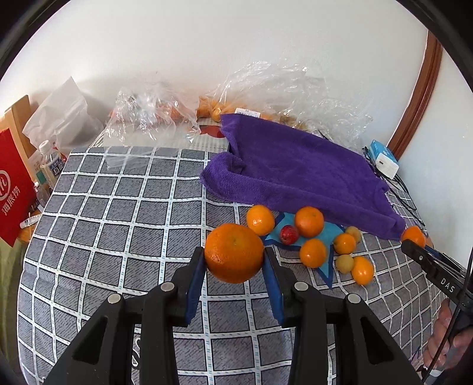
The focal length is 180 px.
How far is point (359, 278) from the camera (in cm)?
17.7
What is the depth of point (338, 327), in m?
0.058
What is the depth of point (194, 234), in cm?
19.1
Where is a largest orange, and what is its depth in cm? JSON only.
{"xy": [233, 249], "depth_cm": 10.4}
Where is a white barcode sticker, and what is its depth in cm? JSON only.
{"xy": [242, 111], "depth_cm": 36.7}
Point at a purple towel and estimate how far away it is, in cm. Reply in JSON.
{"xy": [276, 166], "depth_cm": 29.7}
